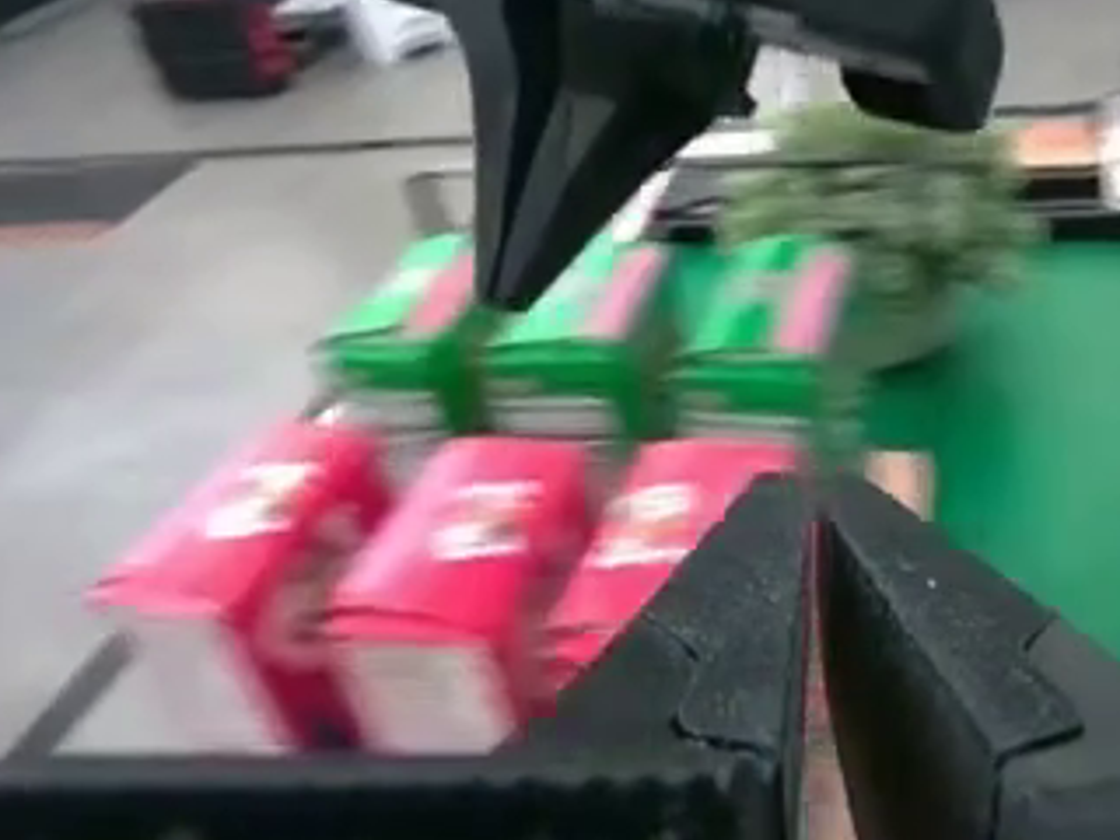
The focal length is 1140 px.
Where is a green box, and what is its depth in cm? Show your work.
Pixel: (761, 376)
Endpoints: (684, 348), (838, 348)
Apparent span = 838 - 684 = 154 px
Actual span ≈ 4.6 cm
Depth = focal length * actual span / apparent span = 1140 * 4.6 / 154 = 34.1 cm
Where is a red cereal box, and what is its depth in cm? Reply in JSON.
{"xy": [684, 481], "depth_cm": 28.3}
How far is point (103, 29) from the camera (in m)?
5.032
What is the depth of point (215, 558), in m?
0.288
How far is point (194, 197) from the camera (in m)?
3.188
